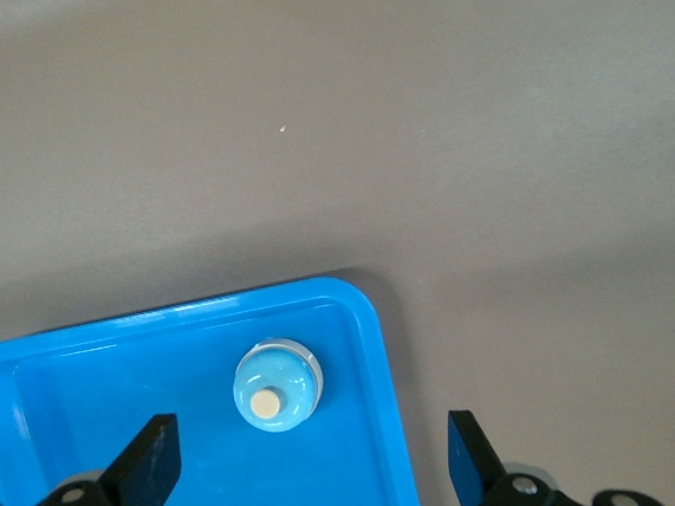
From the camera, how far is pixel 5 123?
35.5 centimetres

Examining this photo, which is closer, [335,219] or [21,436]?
[335,219]

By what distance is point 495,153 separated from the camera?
305 millimetres

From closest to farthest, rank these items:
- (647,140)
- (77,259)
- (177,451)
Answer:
(177,451)
(647,140)
(77,259)

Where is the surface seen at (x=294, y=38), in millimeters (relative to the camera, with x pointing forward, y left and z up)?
(315, 29, 148)

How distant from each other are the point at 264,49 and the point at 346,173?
0.10m

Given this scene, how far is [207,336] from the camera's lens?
0.35 meters

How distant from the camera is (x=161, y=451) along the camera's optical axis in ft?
0.44

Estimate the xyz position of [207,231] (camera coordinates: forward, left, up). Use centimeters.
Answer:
(34.1, 9.7, 1.6)

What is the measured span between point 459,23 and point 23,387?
0.43m

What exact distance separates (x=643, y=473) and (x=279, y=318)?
0.28 metres

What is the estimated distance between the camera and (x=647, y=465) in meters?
0.31

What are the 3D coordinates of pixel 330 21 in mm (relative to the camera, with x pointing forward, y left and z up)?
(310, 5, 157)

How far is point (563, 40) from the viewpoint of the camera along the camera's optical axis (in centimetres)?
29.1

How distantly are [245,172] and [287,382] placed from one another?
0.15 metres

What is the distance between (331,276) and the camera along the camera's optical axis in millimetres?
331

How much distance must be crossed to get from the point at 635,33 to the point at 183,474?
1.484ft

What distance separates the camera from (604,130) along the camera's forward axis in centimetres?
29.3

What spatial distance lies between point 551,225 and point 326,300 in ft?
0.53

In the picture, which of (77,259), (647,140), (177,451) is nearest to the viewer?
(177,451)

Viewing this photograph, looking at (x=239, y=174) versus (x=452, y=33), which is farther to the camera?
(x=239, y=174)

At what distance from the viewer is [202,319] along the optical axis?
0.32m

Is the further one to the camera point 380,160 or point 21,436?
point 21,436
